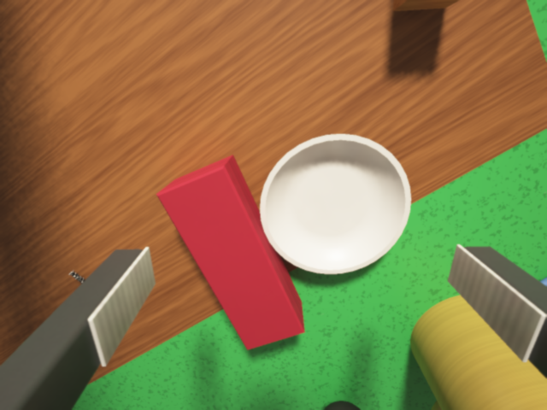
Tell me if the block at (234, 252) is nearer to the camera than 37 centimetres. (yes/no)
yes
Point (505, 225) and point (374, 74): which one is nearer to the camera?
point (374, 74)
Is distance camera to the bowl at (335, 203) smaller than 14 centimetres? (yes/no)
no
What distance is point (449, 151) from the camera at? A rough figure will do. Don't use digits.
seventeen centimetres
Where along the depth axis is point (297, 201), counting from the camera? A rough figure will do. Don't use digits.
eighteen centimetres
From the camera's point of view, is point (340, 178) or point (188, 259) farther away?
point (188, 259)
